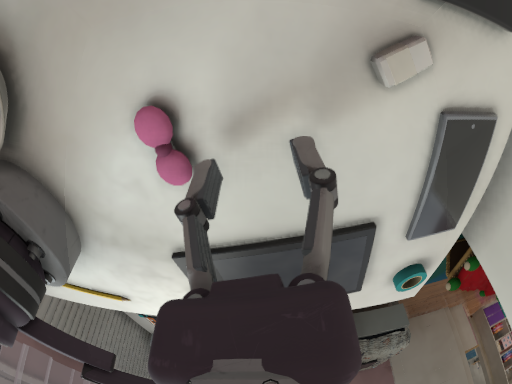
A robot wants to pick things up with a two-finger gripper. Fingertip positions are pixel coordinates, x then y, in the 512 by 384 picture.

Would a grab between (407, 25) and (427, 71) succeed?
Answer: Yes

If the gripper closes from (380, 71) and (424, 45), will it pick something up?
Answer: No

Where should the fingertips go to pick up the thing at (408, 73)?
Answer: [[386, 28], [409, 88]]

